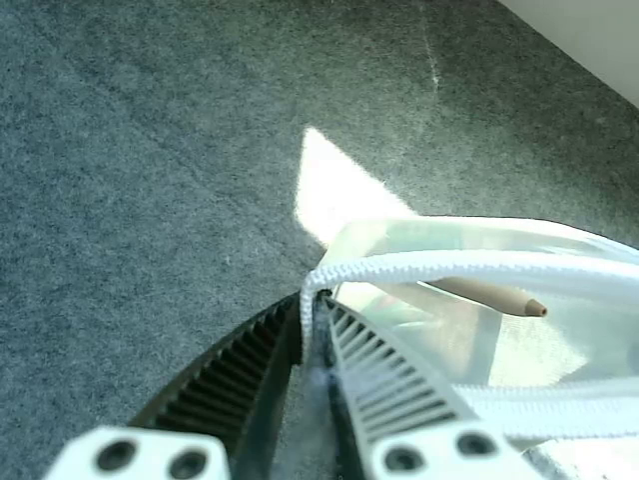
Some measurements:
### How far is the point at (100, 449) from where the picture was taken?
I'd estimate 7.4 centimetres.

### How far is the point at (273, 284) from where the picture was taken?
I'd estimate 29.1 centimetres.

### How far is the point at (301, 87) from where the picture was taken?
I'd estimate 33.8 centimetres.

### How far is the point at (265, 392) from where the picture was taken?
I'd estimate 9.8 centimetres.

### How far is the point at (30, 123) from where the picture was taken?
I'd estimate 30.1 centimetres.

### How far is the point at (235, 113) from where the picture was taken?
I'd estimate 32.4 centimetres.

